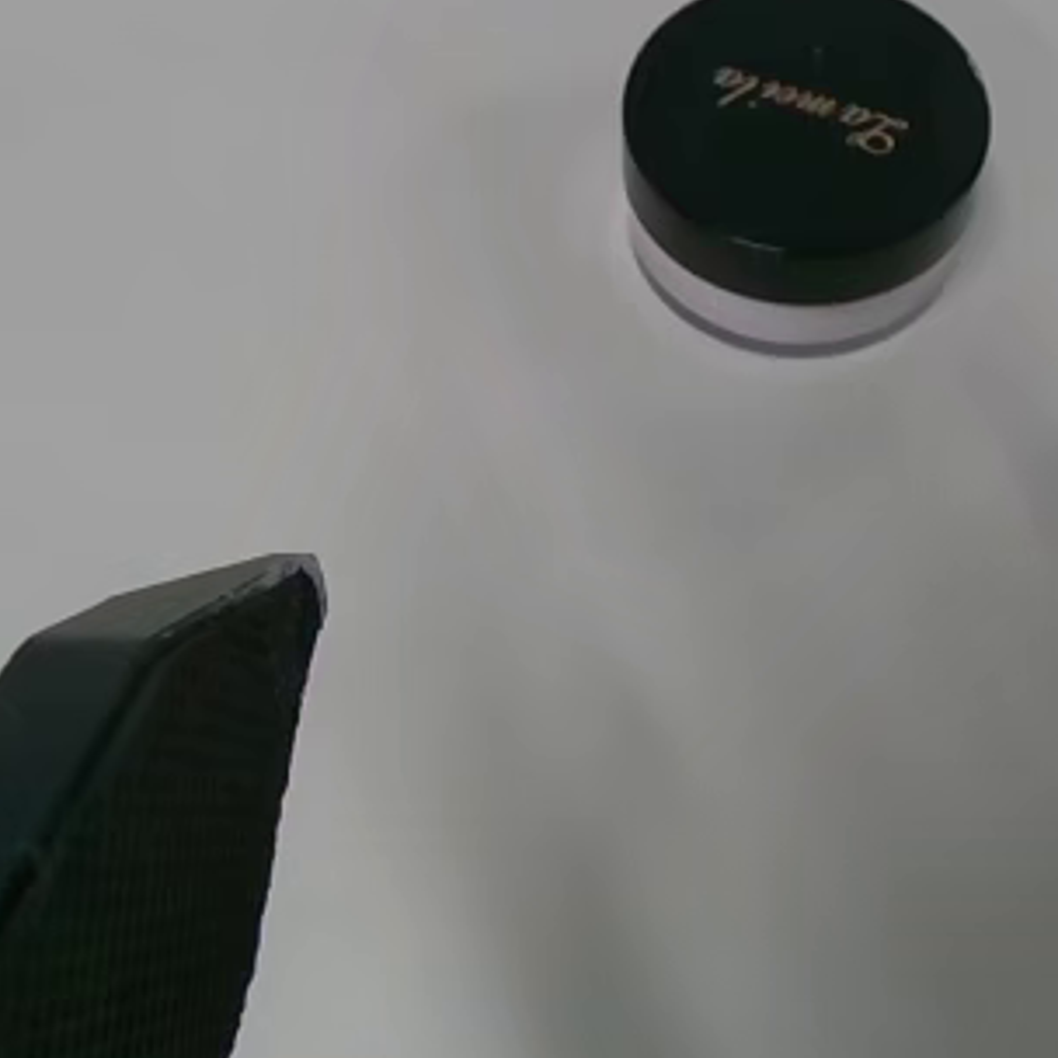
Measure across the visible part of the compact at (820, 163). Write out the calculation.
Physical span ≈ 5.0 cm
Edges: (628, 163), (983, 163)
Apparent span = 983 − 628 = 355 px
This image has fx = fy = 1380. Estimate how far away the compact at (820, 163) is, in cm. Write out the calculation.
Distance = focal length × physical span / apparent span = 1380 × 5.0 / 355 = 19.4 cm
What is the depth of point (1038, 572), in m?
0.19
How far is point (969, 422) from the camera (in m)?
0.20
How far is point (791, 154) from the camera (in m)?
0.19
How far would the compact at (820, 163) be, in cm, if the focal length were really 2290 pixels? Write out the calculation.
Distance = focal length × physical span / apparent span = 2290 × 5.0 / 355 = 32.3 cm
